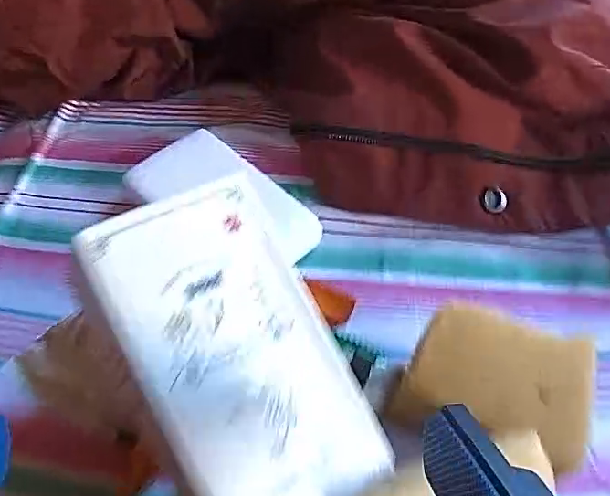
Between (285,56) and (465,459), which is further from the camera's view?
(285,56)

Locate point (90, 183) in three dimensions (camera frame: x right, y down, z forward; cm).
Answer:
(-12.2, -3.8, 30.5)

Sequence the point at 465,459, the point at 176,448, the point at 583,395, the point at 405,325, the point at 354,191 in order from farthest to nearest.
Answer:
the point at 354,191 > the point at 405,325 > the point at 583,395 > the point at 176,448 > the point at 465,459

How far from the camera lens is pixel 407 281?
0.280 metres

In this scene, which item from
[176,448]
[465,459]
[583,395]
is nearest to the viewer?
[465,459]

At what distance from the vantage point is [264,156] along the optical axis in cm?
32.6

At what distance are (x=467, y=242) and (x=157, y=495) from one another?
0.657 ft

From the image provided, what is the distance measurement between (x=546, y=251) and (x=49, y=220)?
277 millimetres

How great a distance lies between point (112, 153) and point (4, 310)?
120 millimetres

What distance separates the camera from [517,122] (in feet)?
1.001

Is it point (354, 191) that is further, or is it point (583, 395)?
point (354, 191)

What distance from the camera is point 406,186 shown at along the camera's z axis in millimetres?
299

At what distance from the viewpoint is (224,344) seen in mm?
137

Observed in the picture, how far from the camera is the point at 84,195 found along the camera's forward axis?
11.77 inches

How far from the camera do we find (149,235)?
0.139 meters

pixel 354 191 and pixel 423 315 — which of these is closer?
pixel 423 315

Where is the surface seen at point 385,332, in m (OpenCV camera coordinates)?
(0.038, 0.039, 0.261)

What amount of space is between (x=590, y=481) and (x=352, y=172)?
0.654ft

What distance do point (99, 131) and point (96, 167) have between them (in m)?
0.035

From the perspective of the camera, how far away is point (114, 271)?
13.3cm

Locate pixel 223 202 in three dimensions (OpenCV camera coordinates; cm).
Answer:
(-2.2, -1.2, 15.0)

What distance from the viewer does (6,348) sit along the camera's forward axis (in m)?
0.234

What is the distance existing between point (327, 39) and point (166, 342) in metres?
0.235
